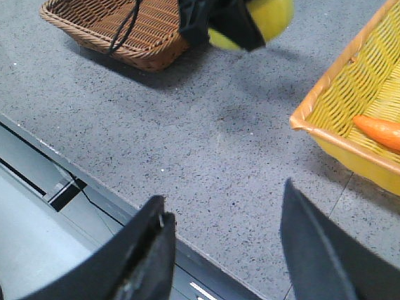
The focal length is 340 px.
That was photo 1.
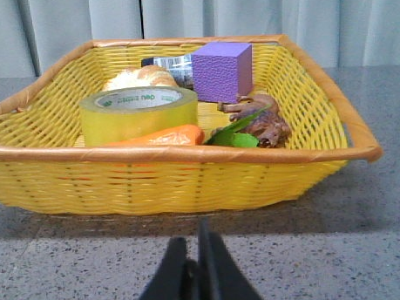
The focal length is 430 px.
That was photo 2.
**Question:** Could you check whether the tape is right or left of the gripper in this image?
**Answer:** left

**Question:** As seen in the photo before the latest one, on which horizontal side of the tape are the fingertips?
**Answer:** left

